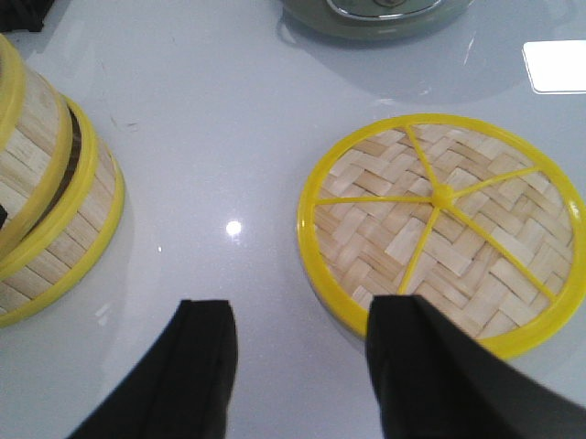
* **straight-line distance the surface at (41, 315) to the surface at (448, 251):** 32 cm
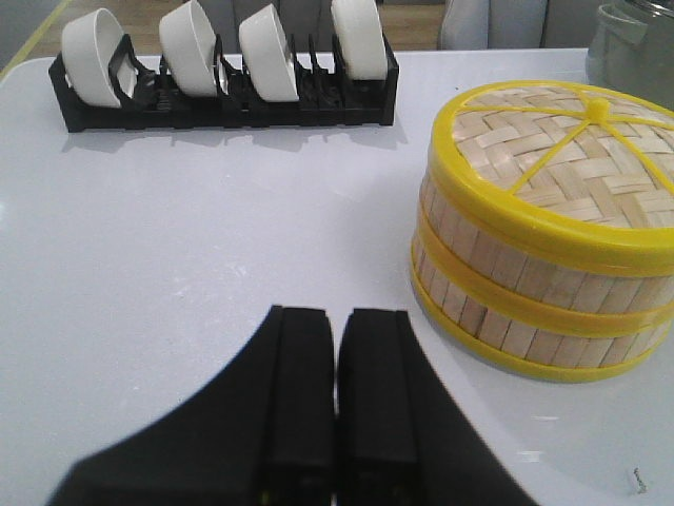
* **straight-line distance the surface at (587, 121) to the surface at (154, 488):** 38 cm
